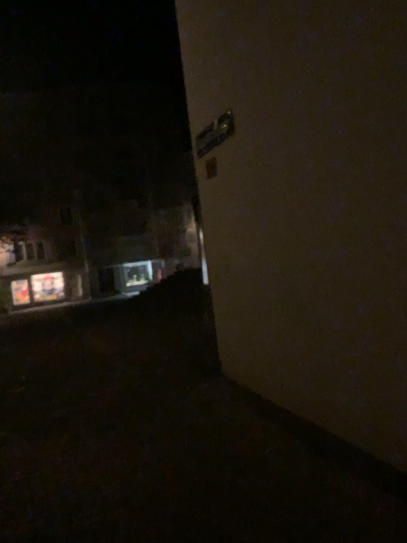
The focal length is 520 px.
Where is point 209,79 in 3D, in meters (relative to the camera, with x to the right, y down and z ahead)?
(0.06, -1.70, 4.51)

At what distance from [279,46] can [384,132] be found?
46.3 inches

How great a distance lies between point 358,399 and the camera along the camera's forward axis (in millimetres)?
3052

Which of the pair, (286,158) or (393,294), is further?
(286,158)

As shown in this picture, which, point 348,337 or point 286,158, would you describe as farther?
point 286,158

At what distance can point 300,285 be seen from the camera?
350 centimetres

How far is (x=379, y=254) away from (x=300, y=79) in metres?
1.22

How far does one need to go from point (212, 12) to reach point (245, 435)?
3.42 metres

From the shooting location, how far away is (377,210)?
2.68 meters

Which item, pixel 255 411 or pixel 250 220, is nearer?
pixel 250 220

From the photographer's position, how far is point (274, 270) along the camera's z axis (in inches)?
150

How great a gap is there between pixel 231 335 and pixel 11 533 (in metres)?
2.42

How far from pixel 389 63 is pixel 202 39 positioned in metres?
2.55

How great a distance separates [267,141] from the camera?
366 centimetres

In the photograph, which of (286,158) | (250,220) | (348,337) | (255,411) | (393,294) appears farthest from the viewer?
(255,411)

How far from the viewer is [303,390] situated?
3658mm

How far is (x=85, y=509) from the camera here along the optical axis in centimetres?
322

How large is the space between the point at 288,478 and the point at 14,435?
275 cm

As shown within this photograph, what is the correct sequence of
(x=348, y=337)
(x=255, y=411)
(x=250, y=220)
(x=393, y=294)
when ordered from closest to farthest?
(x=393, y=294)
(x=348, y=337)
(x=250, y=220)
(x=255, y=411)

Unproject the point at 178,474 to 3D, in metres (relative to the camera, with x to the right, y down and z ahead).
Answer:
(-0.16, 1.34, 3.47)

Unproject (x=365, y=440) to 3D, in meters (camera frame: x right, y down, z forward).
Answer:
(0.94, 0.99, 3.03)

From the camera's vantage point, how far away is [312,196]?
3218mm

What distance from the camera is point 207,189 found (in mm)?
4856
